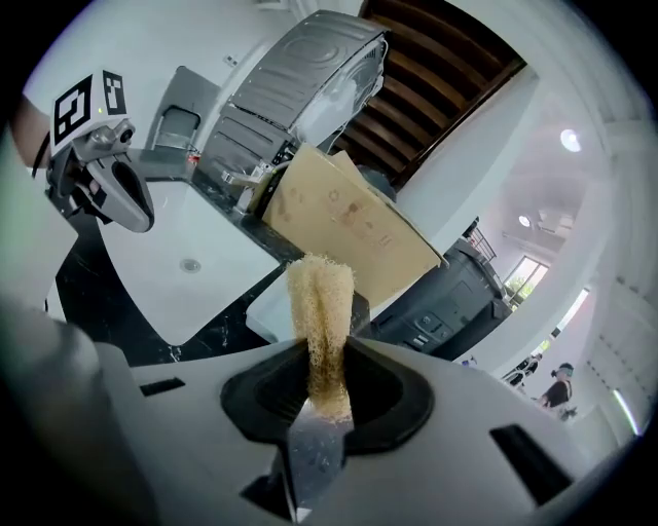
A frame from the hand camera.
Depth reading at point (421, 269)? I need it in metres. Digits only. 0.412
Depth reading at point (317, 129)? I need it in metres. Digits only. 0.671
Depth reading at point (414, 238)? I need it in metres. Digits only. 0.378
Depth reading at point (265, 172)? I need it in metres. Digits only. 0.377
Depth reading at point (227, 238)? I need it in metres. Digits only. 0.375
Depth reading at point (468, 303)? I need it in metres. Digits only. 0.771
